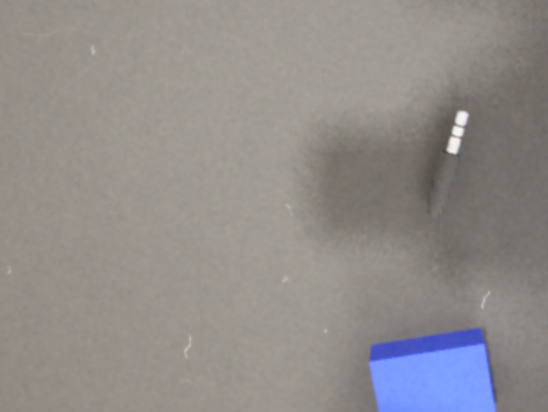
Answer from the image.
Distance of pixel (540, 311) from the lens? 28.9 centimeters
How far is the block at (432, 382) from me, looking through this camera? 28.5 centimeters
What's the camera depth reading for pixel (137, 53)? 29.0 centimeters
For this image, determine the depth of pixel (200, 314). 30.7 centimeters
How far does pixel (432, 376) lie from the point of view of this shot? 28.4 centimeters
